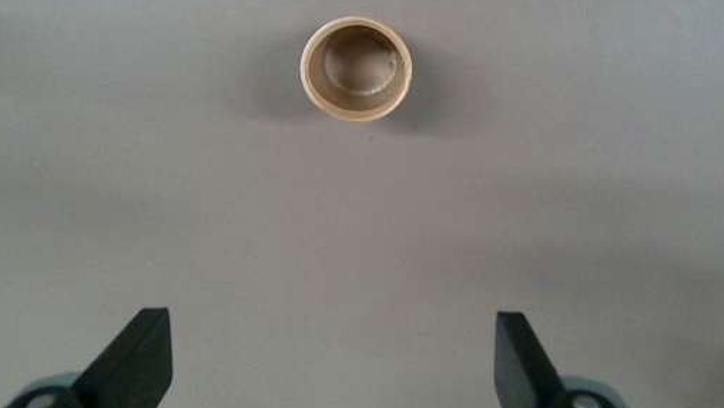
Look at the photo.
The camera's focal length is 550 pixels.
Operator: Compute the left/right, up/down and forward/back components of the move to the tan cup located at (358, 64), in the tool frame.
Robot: 0.1 inches left, 2.9 inches up, 14.6 inches forward
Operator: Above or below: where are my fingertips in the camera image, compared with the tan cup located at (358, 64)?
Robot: below
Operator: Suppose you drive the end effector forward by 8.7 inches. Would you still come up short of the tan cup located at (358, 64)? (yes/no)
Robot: yes
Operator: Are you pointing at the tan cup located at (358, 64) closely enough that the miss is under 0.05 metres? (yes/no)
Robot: no
